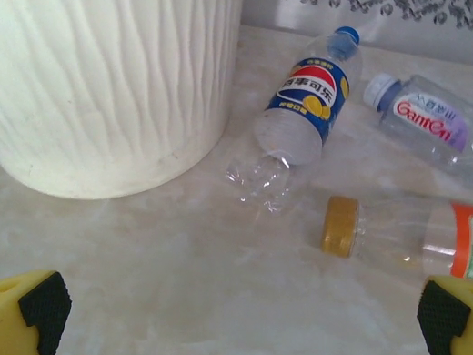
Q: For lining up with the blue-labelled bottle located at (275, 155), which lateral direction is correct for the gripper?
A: Right.
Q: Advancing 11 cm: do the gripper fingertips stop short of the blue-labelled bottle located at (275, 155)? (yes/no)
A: Yes.
